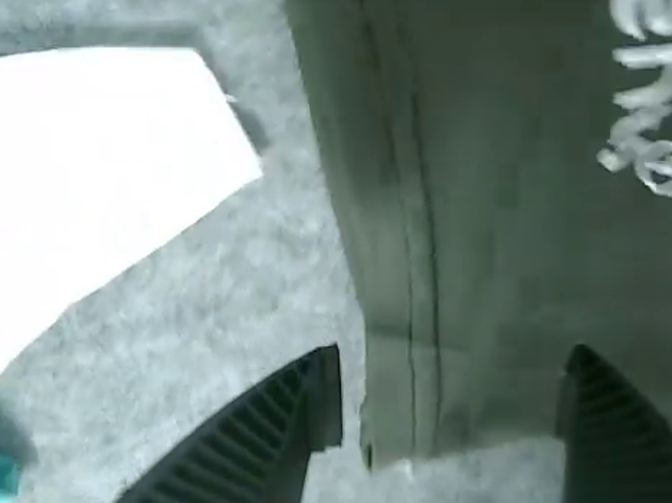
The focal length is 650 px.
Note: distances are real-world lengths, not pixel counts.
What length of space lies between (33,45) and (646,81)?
13.9cm

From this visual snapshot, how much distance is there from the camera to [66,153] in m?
0.155

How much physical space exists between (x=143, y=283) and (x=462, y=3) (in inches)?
4.32

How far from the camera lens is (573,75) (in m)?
0.139

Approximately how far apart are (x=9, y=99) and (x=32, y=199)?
2.3 centimetres

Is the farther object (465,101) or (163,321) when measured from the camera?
(163,321)

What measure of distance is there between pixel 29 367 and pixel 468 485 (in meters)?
0.141

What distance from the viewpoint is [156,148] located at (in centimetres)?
15.5

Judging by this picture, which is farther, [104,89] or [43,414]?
[43,414]

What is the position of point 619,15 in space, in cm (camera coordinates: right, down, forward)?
(6.3, -5.3, 14.2)

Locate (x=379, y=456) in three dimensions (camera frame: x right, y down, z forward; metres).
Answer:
(0.014, 0.066, 0.207)

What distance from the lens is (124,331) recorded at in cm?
18.8

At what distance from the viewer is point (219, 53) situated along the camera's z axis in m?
0.154

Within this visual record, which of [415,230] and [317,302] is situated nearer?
[415,230]

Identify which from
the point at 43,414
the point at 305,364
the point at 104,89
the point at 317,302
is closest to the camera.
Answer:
the point at 305,364

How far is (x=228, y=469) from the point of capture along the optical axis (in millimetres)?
97

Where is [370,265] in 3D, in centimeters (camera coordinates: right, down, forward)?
(0.9, 0.4, 17.5)

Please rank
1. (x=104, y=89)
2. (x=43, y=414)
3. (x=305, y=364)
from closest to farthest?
(x=305, y=364) → (x=104, y=89) → (x=43, y=414)

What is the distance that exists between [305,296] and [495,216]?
5.9 cm

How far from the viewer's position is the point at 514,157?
145 mm

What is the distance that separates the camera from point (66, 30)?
152mm

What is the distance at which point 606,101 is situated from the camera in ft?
0.459

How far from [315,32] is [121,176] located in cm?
5.6
